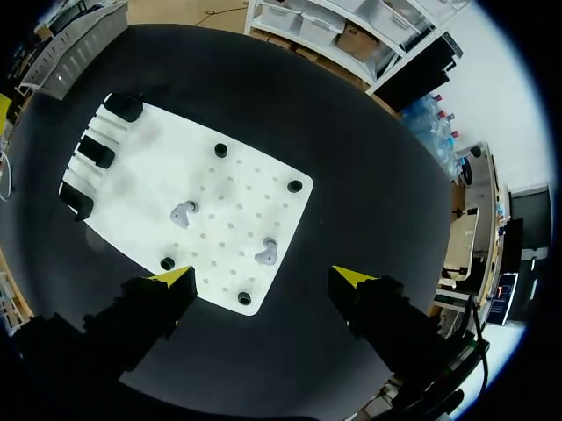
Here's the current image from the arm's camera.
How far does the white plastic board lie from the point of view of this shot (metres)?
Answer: 0.165 metres
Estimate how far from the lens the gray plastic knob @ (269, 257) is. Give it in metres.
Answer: 0.142 metres
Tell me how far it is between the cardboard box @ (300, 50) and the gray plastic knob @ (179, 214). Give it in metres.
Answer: 1.570 metres
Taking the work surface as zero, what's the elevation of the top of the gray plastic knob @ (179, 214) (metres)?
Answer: 0.039 metres
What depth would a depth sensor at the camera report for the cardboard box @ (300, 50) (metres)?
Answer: 1.069 metres
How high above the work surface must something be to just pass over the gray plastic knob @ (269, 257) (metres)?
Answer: 0.039 metres
